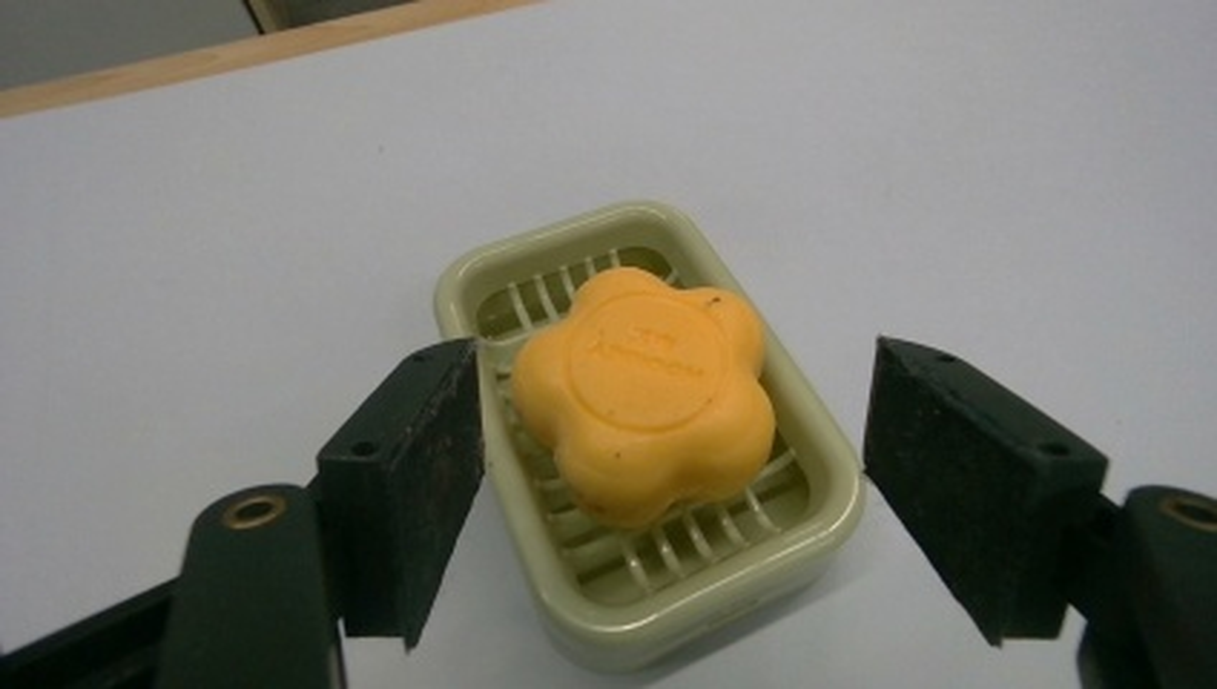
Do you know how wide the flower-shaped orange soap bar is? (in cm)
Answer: Roughly 6 centimetres
